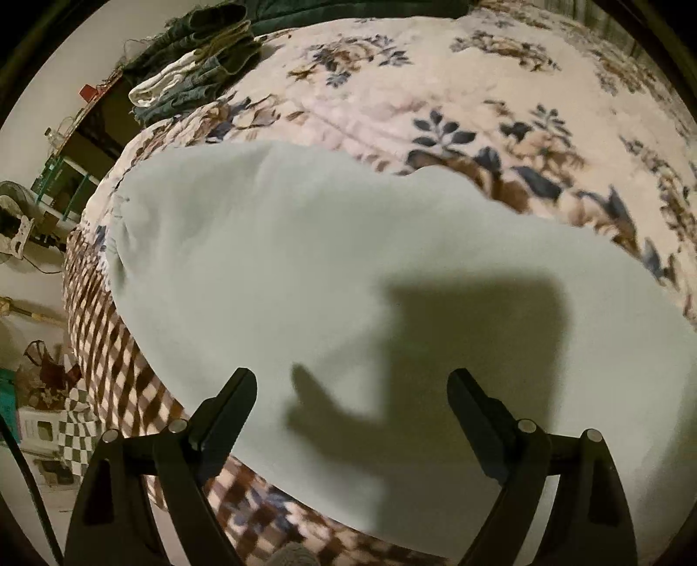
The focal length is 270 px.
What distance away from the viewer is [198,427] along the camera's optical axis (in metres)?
0.069

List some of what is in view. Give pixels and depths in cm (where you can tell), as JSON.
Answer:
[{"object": "pants", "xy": [349, 270]}, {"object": "blanket", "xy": [479, 87], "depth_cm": 22.8}]

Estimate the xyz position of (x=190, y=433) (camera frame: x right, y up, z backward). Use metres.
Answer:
(-0.053, -0.046, -0.065)

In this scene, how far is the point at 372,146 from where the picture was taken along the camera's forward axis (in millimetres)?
220

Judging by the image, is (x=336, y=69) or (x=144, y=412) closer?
(x=144, y=412)

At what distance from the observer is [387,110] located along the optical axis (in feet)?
0.767

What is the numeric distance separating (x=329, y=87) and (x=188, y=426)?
0.377 m

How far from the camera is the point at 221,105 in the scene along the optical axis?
0.325 meters

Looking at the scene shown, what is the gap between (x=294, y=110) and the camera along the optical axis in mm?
265

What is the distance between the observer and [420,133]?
8.51 inches

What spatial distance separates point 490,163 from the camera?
196mm

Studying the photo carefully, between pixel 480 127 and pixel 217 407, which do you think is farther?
pixel 480 127

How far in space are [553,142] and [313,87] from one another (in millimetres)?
312

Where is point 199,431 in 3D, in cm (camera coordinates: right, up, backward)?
(-5.0, -4.5, -6.8)

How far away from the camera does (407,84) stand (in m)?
0.244

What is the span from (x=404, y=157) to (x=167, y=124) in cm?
53.9

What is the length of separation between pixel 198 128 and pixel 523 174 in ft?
1.524
